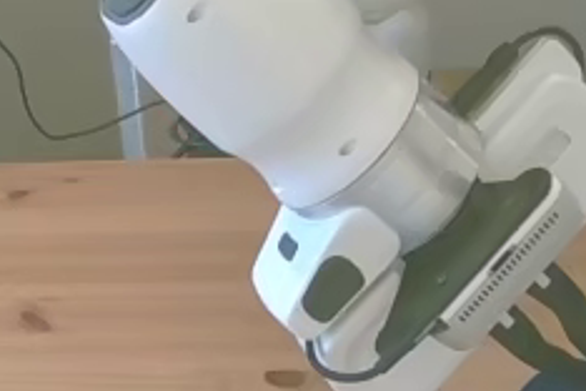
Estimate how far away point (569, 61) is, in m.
0.48
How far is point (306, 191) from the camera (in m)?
0.44
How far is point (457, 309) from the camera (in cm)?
49.2
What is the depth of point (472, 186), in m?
0.47
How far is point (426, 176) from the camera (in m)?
0.44
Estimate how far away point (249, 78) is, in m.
0.40
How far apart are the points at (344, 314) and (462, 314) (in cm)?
6.7
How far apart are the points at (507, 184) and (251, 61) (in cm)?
15.5
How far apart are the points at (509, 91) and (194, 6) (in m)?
0.17
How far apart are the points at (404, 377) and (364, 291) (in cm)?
6.1
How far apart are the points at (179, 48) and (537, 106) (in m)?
0.18
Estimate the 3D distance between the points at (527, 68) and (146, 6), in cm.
19.3
